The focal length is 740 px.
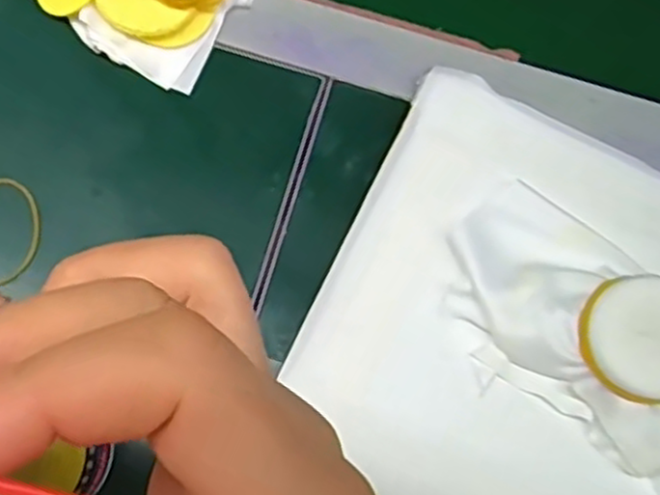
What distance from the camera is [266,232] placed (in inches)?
14.41

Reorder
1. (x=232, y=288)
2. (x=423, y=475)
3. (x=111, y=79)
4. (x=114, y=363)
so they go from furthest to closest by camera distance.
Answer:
(x=111, y=79), (x=423, y=475), (x=232, y=288), (x=114, y=363)

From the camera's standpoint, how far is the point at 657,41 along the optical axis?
19.86 inches

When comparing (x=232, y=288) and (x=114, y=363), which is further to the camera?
(x=232, y=288)

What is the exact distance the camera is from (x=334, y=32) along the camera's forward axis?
0.404 m

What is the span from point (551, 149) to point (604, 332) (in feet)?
0.312

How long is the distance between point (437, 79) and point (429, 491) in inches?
7.98

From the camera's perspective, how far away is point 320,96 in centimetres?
39.1

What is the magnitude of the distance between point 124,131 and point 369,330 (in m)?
0.156

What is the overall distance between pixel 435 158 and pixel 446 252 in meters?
0.048

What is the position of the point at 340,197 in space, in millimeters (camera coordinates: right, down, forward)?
(4, -25, 373)

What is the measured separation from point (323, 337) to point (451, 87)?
0.471 ft

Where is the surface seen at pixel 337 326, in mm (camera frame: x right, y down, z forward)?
(3, 37, 351)

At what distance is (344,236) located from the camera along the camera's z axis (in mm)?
365

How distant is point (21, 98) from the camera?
0.366 m

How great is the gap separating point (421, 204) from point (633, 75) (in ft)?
0.706

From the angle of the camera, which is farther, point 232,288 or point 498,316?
point 498,316

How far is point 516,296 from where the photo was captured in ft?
1.147

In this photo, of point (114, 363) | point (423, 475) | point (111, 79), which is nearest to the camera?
point (114, 363)

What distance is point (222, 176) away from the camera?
14.51 inches

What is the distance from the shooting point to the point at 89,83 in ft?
1.224

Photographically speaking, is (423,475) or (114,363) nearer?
(114,363)

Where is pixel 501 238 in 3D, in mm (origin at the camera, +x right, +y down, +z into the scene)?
(80, -4, 363)
